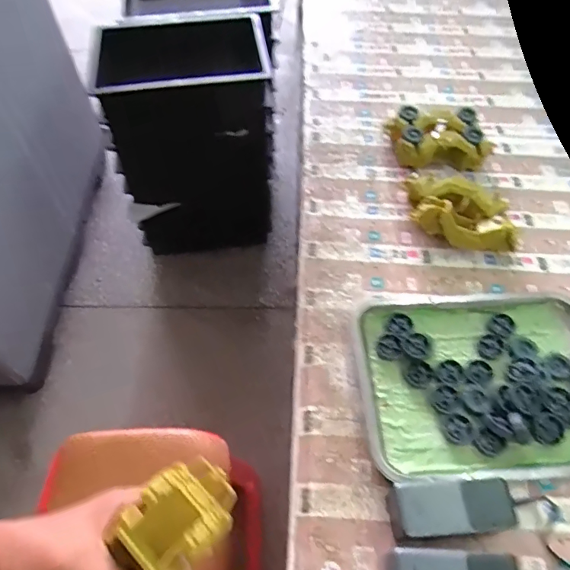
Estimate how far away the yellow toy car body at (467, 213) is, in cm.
79.0
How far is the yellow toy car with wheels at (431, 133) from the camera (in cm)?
88.9
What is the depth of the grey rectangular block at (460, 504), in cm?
51.9
